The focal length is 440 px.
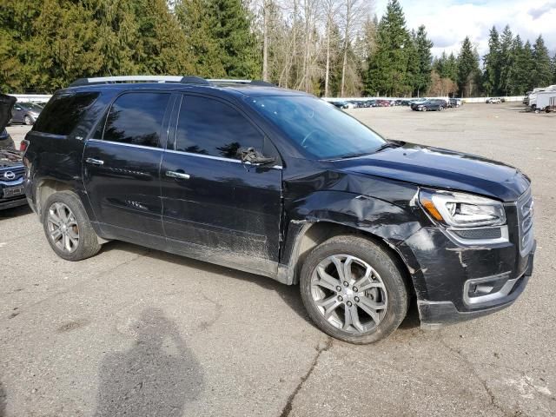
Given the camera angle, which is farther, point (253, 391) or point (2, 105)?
point (2, 105)

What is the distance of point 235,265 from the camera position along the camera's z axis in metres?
3.77

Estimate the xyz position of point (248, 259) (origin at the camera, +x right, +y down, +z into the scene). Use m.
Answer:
(-0.25, 0.42, 3.66)

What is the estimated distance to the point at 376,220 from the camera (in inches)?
116

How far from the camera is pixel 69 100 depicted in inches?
193

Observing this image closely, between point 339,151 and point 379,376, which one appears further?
point 339,151

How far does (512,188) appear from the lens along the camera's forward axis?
307cm

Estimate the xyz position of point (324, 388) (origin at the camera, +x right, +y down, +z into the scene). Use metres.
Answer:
(0.29, 1.12, 2.74)

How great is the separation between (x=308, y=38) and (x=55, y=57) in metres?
34.4

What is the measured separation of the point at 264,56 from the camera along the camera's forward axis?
171 feet

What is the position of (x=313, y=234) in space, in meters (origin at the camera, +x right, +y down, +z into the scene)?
(0.27, 0.20, 3.42)

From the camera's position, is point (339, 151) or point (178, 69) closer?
point (339, 151)

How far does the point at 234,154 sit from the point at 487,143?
46.5 feet

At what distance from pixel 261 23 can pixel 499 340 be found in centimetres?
5708

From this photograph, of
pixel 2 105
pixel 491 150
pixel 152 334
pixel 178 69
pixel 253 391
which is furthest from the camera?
pixel 178 69

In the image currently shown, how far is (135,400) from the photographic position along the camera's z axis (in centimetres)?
264

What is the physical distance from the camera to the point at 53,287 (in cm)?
424

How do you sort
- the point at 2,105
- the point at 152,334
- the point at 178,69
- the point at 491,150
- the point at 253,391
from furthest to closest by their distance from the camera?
the point at 178,69 > the point at 491,150 > the point at 2,105 > the point at 152,334 > the point at 253,391

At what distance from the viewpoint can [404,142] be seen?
15.1ft

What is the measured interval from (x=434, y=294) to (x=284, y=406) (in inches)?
47.3

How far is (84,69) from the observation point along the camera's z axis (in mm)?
36125

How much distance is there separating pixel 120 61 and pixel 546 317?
1651 inches

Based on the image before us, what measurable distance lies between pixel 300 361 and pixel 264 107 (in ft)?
6.63
